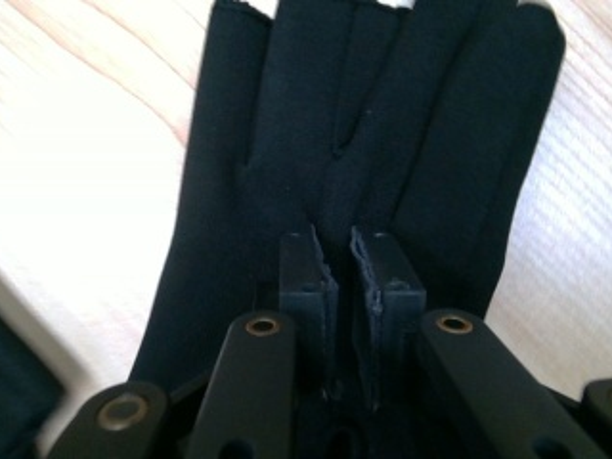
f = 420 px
(1) I want to know how far point (475, 349) is from the camera.
1: 42 millimeters
2: 64 millimeters
3: 28 millimeters
Solution: 2
(2) Give me the depth of point (230, 60).
1: 204 millimeters
2: 51 millimeters
3: 25 millimeters
4: 102 millimeters
Solution: 4
(3) How far apart, point to point, are point (284, 213) and point (230, 60)?
1: 40 millimeters
2: 73 millimeters
Solution: 1
(4) Could you estimate how far point (284, 213) is from the camera?
1: 51 millimeters
2: 225 millimeters
3: 107 millimeters
Solution: 3
(5) Looking at this photo, what's the depth of point (159, 196)?
1: 59 millimeters
2: 125 millimeters
Solution: 2
